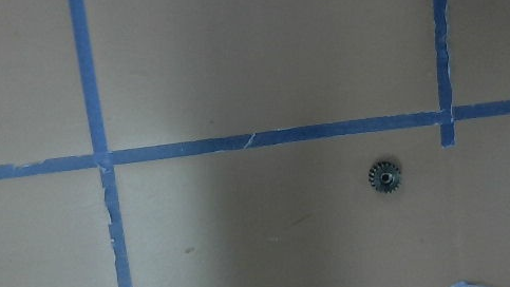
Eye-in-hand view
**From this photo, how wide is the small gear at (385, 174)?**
The small gear at (385, 174) measures 22 millimeters across.

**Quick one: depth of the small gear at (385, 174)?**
From the lens, the small gear at (385, 174) is about 348 millimeters away.

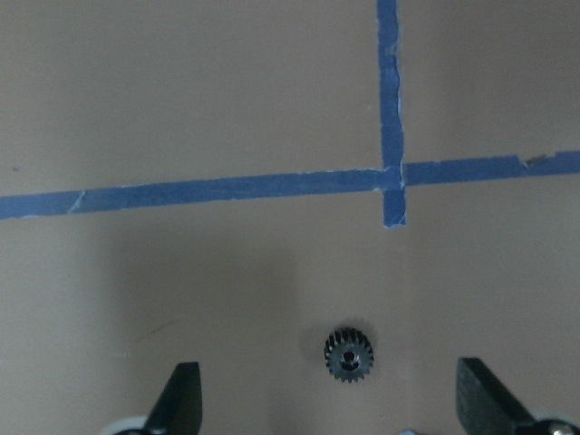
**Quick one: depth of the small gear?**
From the lens, the small gear is about 193 millimeters away.

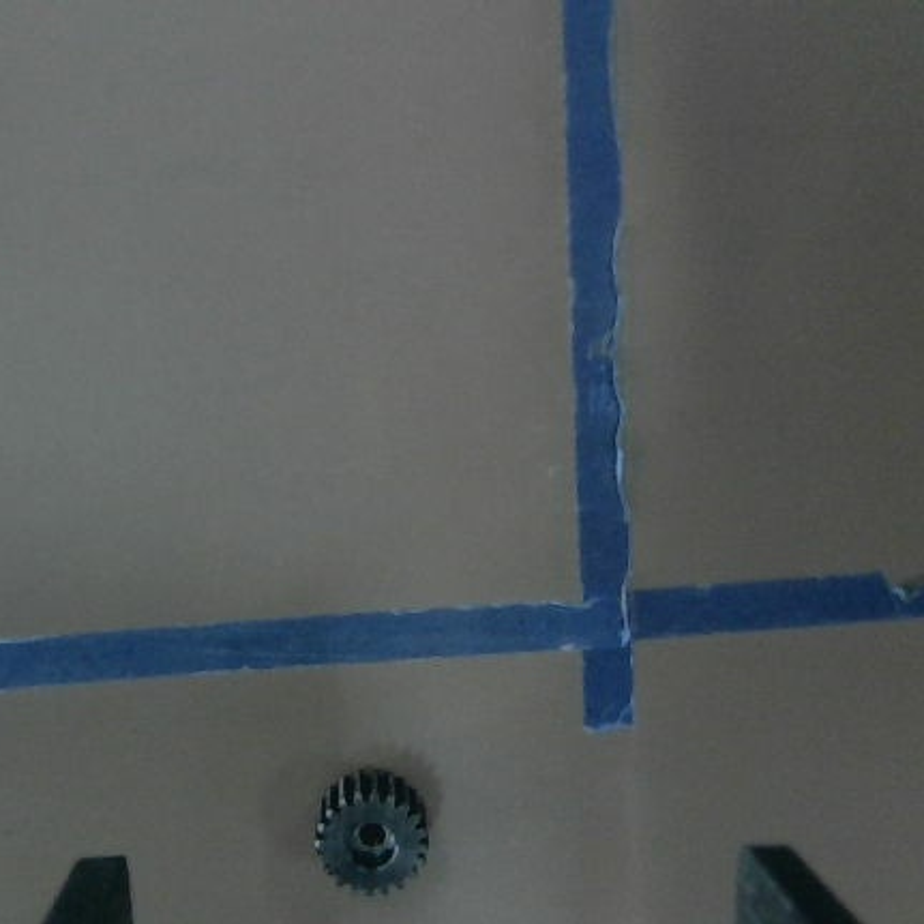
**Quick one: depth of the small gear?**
From the lens, the small gear is about 195 millimeters away.

